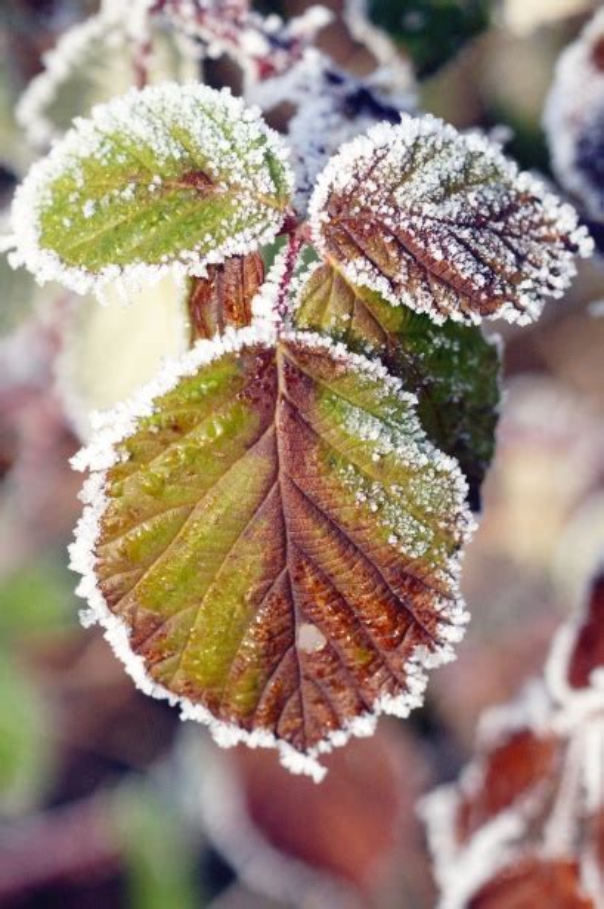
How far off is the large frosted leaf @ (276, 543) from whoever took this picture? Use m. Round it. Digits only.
0.20

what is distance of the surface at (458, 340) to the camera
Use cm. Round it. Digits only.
21

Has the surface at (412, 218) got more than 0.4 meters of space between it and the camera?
no

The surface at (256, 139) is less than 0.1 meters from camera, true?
no

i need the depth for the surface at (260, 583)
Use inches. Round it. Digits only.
8

